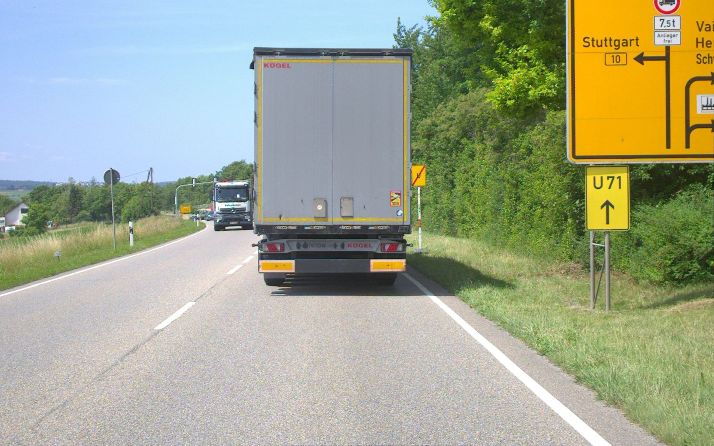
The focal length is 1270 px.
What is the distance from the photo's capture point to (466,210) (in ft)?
156

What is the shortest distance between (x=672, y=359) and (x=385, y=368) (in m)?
2.64

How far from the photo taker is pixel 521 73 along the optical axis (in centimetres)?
3640

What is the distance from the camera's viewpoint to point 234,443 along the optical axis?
812cm

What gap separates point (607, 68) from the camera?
17.4 m

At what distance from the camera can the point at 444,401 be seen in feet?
32.5

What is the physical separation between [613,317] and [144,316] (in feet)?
20.6

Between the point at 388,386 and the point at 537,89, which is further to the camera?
the point at 537,89

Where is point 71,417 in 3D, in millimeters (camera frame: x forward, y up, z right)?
(9122, -1416, -2027)

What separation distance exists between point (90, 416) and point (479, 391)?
3.24 m

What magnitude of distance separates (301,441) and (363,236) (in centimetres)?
1523

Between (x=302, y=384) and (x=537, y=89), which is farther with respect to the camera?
(x=537, y=89)

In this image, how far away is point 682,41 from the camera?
681 inches

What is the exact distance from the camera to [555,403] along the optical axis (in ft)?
32.3

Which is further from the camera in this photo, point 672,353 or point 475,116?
point 475,116

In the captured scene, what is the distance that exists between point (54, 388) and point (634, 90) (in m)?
9.83

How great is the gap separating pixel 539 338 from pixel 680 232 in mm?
6720

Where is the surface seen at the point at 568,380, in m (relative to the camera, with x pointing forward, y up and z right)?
(11.26, -1.42, 1.89)

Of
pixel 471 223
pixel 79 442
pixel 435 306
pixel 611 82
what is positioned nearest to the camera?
pixel 79 442

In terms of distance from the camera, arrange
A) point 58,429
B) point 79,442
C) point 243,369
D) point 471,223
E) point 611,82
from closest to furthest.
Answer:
point 79,442, point 58,429, point 243,369, point 611,82, point 471,223

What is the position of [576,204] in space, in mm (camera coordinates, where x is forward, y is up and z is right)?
(29540, 322, 5157)

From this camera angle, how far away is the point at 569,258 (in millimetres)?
28649

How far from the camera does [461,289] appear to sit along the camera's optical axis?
21.9 meters
